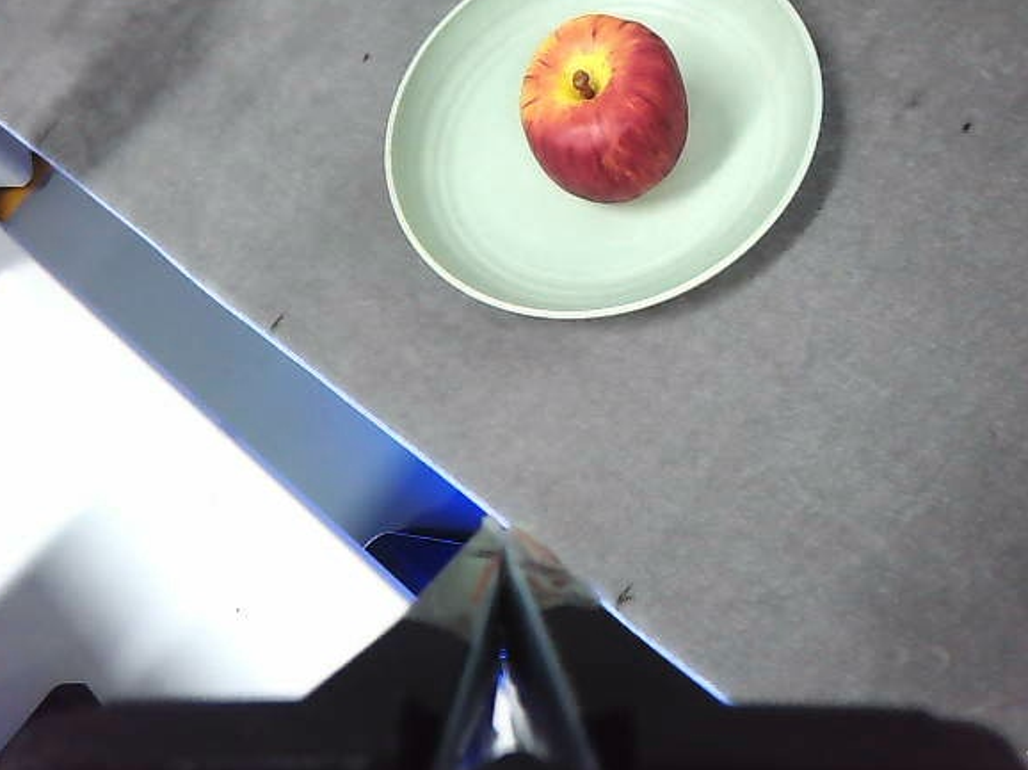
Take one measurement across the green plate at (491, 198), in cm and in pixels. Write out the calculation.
Real size ≈ 20.1 cm
Edge pixels: (385, 143), (817, 143)
Size in the image = 817 − 385 = 432 px
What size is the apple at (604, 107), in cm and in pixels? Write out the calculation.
Real size ≈ 7.0 cm
Edge pixels: (520, 107), (687, 107)
Size in the image = 687 − 520 = 167 px
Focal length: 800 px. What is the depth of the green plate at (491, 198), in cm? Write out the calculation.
Depth = focal length × real size ÷ size in the image = 800 × 20.1 ÷ 432 = 37.2 cm
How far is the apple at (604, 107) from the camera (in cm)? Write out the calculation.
Depth = focal length × real size ÷ size in the image = 800 × 7.0 ÷ 167 = 33.5 cm
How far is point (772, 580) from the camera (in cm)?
31.4
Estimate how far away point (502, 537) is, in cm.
12.3
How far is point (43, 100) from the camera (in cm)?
50.1
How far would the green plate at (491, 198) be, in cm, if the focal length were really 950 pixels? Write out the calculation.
Depth = focal length × real size ÷ size in the image = 950 × 20.1 ÷ 432 = 44.2 cm
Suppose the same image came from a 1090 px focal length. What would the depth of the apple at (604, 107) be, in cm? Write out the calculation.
Depth = focal length × real size ÷ size in the image = 1090 × 7.0 ÷ 167 = 45.7 cm
